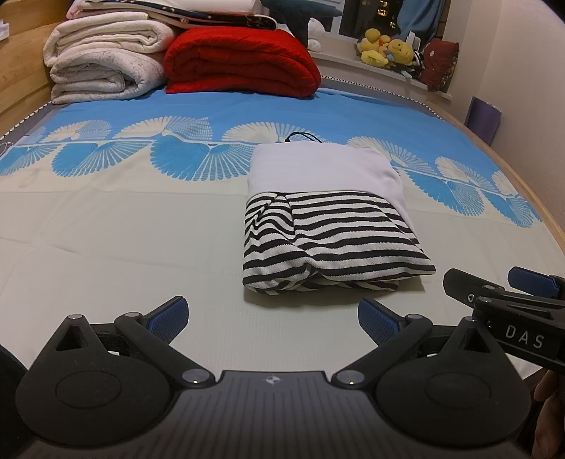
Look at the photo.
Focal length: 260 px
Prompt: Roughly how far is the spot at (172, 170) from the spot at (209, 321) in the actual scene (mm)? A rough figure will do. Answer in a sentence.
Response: A straight line from the spot at (172, 170) to the spot at (209, 321) would be 316mm long.

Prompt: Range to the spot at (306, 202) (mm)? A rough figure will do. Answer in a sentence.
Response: The picture puts the spot at (306, 202) at a depth of 314mm.

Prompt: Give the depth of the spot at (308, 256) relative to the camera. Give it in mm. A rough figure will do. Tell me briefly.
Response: The depth of the spot at (308, 256) is 252mm.

